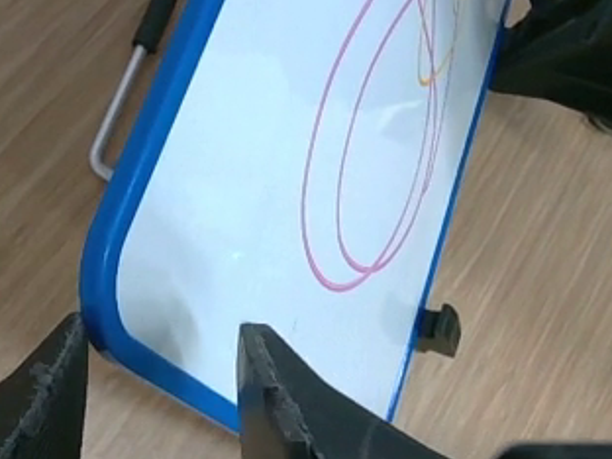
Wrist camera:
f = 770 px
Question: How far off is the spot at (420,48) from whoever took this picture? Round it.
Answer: The estimated depth of the spot at (420,48) from the camera is 27 centimetres.

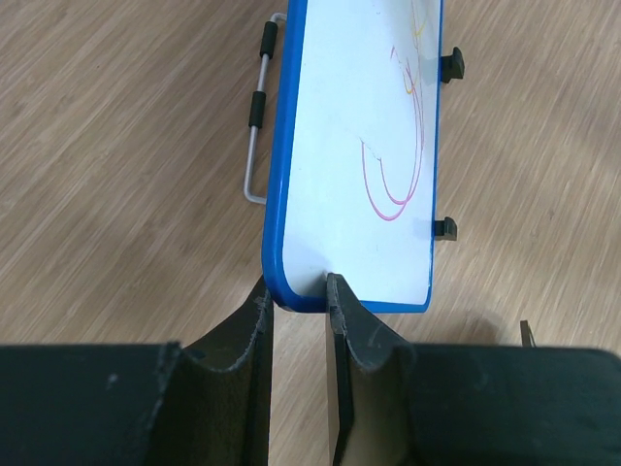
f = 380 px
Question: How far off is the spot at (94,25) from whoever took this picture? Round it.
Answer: The estimated depth of the spot at (94,25) from the camera is 26 centimetres.

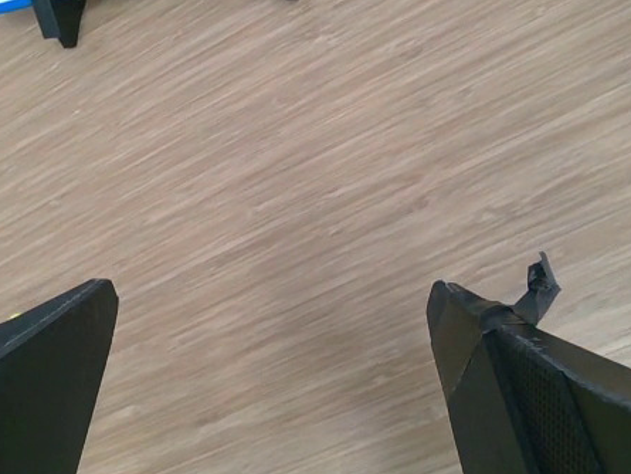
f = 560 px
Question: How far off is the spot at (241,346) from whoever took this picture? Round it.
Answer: The estimated depth of the spot at (241,346) from the camera is 26 centimetres.

